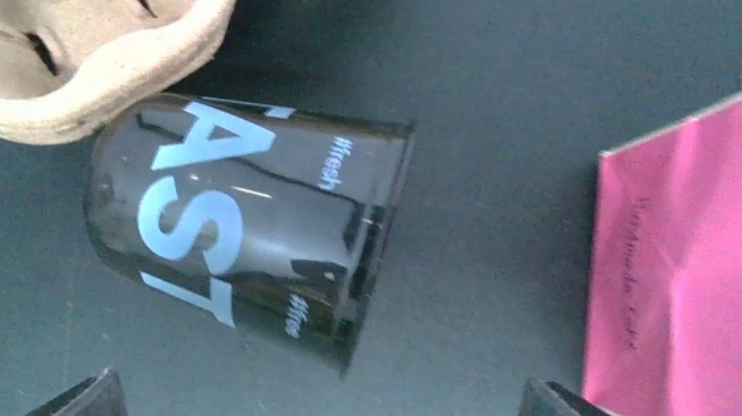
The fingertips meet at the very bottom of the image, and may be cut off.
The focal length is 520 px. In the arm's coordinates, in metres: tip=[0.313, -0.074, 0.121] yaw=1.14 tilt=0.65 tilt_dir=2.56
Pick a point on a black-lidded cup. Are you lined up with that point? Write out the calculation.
Black-lidded cup: pixel (244, 209)
Spot straight below the gripper: (293, 368)
Error right in the picture ≈ -0.017 m
Error up in the picture ≈ 0.047 m
Picture right, in the arm's axes = (cos(yaw), sin(yaw)) = (cos(1.14), sin(1.14)) = (0.418, 0.909)
Picture up, in the arm's axes = (-sin(yaw), cos(yaw)) = (-0.909, 0.418)
Move = error right × picture right + error up × picture up = -0.017 × (0.418, 0.909) + 0.047 × (-0.909, 0.418) = (-0.050, 0.004) m
New position = tip + move = (0.313, -0.074) + (-0.050, 0.004) = (0.263, -0.070) m
Distance to move = √((-0.050)² + 0.004²) = 0.050 m
Lined up (within 0.02 m)? 0.050 ≥ 0.02, so no
